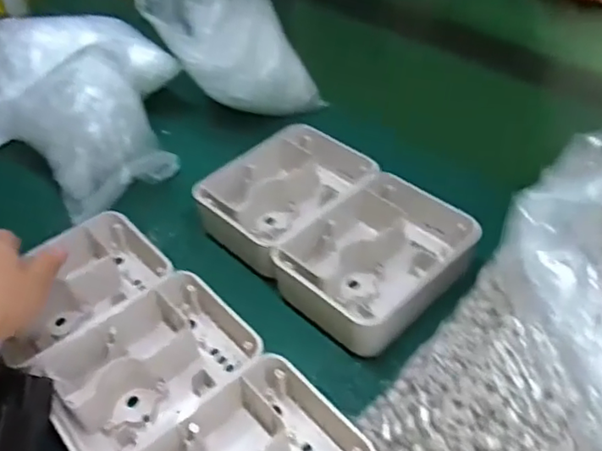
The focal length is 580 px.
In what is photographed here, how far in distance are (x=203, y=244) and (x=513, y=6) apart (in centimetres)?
59.0

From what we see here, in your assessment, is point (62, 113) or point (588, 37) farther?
point (588, 37)

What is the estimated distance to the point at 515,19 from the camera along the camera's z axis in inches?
32.95

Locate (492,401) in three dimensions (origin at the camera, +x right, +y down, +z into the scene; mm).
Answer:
(97, 90, 294)

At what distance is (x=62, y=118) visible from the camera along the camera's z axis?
1.646 ft

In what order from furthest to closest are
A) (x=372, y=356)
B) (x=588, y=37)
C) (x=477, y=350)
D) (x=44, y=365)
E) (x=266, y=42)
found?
(x=588, y=37), (x=266, y=42), (x=372, y=356), (x=44, y=365), (x=477, y=350)

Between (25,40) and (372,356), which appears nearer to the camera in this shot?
(372,356)

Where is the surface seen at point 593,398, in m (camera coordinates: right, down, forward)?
(0.131, 0.078, 0.262)

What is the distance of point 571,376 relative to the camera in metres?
0.271

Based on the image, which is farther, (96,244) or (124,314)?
(96,244)

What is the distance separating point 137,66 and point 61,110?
9.8cm

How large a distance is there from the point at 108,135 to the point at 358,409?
29.5 cm

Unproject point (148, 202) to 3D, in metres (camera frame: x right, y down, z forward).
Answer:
(-0.134, -0.019, 0.513)

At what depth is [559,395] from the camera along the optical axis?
0.275m

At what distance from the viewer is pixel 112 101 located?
48.9cm

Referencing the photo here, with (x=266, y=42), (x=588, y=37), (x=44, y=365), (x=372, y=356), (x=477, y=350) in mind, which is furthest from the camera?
(x=588, y=37)

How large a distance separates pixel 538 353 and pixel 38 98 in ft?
1.508

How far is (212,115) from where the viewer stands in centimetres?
63.4

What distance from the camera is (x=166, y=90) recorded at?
63.5 centimetres

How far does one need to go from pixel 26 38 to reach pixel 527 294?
500 millimetres

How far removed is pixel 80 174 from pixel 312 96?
0.243m

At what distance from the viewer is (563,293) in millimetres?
278

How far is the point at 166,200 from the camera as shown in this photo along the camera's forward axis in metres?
0.527
